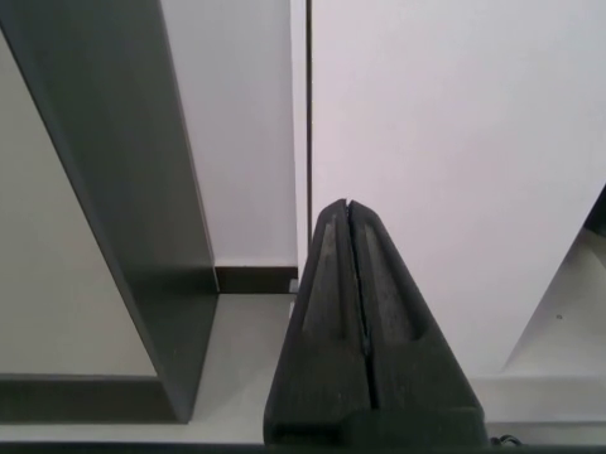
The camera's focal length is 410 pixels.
depth diff the grey panel at (114,189) - the spot at (456,175) = 2.5 inches
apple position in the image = apple not visible
the spot at (485,303) depth value = 15.4 inches
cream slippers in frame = nope
